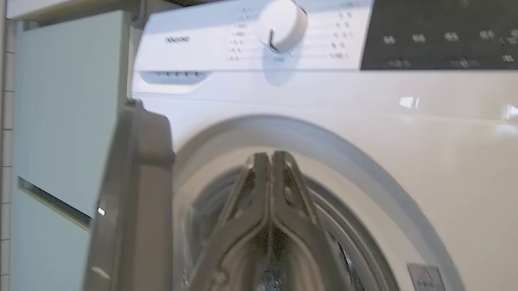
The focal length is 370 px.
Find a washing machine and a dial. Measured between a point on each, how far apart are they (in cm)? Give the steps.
Washing machine: pixel (472, 182), depth ~ 27.0 cm
Dial: pixel (281, 25), depth ~ 36.8 cm
Difference across the image ~ 19.6 cm
Depth difference = 36.8 - 27.0 = 9.8 cm
Distance = sqrt(difference across the image**2 + depth difference**2) = sqrt(19.6**2 + 9.8**2) = 21.9 cm
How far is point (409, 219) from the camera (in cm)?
31.0
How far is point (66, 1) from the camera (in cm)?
64.7
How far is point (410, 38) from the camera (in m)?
0.300
